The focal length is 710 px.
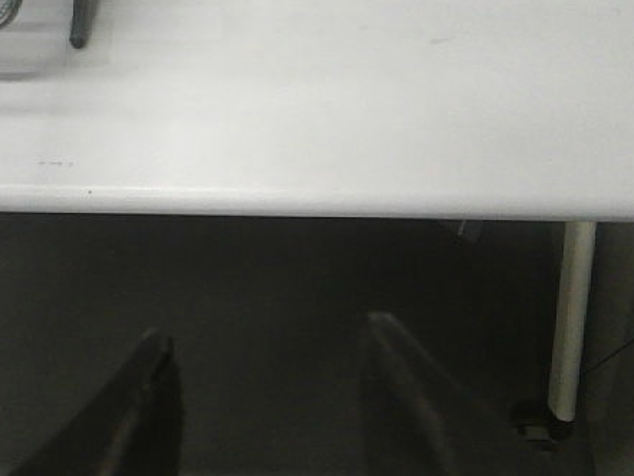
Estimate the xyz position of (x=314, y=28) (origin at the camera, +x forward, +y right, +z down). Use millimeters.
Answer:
(477, -2, -144)

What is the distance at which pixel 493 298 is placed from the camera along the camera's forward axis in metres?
1.165

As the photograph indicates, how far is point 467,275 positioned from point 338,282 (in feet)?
0.692

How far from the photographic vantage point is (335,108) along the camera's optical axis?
450 mm

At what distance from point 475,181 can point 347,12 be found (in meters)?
0.152

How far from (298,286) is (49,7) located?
2.357ft

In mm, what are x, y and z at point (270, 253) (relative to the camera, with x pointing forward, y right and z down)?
(1148, -75, 26)

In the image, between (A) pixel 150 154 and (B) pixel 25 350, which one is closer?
(A) pixel 150 154

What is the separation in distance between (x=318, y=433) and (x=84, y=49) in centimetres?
74.1

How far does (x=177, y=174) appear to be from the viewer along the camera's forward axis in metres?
0.423

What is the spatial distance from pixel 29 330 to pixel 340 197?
84.6 centimetres

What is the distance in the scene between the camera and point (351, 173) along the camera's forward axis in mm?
431

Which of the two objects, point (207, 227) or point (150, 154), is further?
point (207, 227)

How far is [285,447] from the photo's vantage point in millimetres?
1044

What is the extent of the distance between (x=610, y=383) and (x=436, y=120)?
574 mm

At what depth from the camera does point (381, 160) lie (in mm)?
435

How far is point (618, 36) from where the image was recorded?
0.488 m

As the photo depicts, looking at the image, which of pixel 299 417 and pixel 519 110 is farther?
pixel 299 417

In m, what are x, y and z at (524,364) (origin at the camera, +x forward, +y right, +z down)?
(1.126, 0.311, 0.189)

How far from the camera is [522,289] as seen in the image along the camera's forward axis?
3.860 feet

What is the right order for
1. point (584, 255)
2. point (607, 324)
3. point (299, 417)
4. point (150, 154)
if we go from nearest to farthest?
1. point (150, 154)
2. point (584, 255)
3. point (607, 324)
4. point (299, 417)

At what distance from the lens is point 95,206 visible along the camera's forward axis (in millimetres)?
416

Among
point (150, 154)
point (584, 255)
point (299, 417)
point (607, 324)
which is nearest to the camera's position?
point (150, 154)
